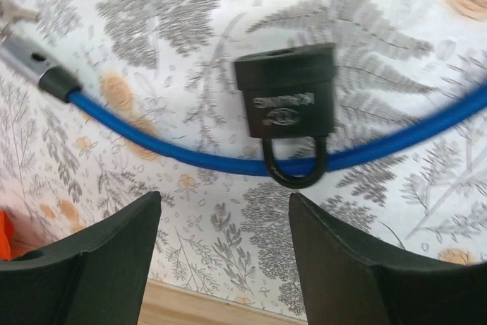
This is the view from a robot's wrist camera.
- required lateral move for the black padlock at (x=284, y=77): Right
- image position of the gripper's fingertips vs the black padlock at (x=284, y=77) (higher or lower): Lower
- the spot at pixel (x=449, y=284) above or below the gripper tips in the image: Below
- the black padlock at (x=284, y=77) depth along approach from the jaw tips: 0.055 m
